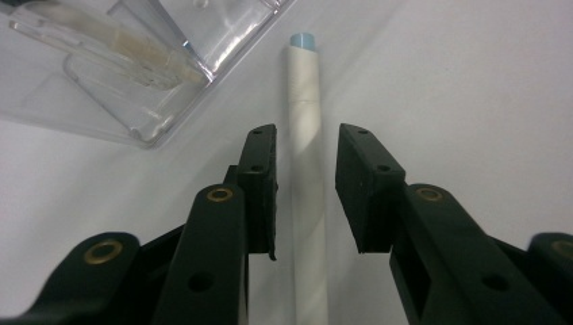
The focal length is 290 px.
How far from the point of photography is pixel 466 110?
126 mm

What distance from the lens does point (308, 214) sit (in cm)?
11.7

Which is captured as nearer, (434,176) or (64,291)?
(64,291)

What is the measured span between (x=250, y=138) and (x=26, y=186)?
0.109 metres

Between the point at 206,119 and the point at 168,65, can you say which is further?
the point at 206,119

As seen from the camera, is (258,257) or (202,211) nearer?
(202,211)

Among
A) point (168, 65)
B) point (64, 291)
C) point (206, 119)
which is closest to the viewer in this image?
point (64, 291)

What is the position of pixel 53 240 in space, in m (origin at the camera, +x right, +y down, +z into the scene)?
(-0.101, 0.034, 0.126)

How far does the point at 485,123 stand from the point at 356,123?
0.056m

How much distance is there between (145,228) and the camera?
12.6cm

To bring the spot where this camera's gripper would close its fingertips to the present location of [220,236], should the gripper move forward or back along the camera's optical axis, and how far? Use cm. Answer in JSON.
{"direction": "back", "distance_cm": 4.6}

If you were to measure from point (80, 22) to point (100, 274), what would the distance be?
0.064m

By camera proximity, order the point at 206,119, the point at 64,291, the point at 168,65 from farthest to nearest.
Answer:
the point at 206,119, the point at 168,65, the point at 64,291

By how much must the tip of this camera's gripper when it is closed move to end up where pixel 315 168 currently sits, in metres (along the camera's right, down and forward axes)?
(0.007, 0.007, 0.010)

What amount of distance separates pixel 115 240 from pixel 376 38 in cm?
12.4

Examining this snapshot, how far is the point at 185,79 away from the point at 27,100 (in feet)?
0.254

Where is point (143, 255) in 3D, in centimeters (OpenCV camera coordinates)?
(-3.2, 2.0, 6.5)

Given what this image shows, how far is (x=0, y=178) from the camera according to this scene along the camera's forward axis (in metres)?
0.129

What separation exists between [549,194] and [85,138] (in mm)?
202

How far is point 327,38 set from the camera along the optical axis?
13.0 cm

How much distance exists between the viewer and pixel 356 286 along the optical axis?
12.2 cm

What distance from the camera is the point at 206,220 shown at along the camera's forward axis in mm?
66

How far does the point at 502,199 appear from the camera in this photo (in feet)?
0.405

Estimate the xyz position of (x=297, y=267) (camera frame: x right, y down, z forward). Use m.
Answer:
(0.005, 0.041, 0.116)

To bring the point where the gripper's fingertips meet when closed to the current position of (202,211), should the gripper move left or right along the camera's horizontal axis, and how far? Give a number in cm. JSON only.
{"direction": "left", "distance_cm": 2.4}

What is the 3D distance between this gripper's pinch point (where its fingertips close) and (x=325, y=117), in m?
0.028

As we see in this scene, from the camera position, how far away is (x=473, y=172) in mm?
124
